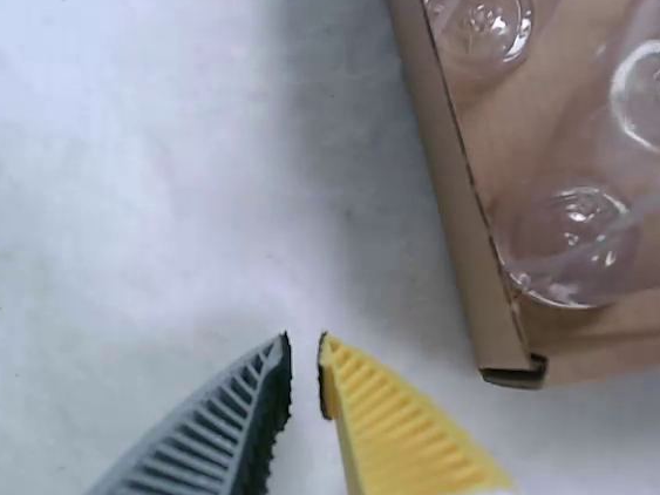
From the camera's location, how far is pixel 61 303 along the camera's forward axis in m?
0.165

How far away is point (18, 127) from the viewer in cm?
17.8

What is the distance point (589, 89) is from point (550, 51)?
18 mm

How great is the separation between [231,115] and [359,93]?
4.3 cm

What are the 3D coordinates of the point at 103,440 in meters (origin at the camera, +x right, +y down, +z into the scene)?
(-0.067, 0.057, 0.156)

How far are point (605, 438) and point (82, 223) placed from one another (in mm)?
171

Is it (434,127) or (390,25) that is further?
(390,25)

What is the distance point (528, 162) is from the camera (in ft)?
0.548

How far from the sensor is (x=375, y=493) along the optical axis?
8.4 cm

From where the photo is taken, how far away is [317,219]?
168mm

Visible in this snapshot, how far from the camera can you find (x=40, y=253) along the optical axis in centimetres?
16.8

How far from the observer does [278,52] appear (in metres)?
0.182

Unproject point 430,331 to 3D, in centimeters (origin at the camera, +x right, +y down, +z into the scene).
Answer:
(3.1, 2.5, 16.0)

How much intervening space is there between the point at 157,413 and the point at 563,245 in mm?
132

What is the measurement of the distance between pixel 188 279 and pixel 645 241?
0.140m

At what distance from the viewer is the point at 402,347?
15.9cm

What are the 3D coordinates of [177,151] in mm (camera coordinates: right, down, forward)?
(-50, -32, 175)

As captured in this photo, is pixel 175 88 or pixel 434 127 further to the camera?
pixel 175 88

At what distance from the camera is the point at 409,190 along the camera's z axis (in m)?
0.169

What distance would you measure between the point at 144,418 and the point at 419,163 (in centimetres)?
11.5
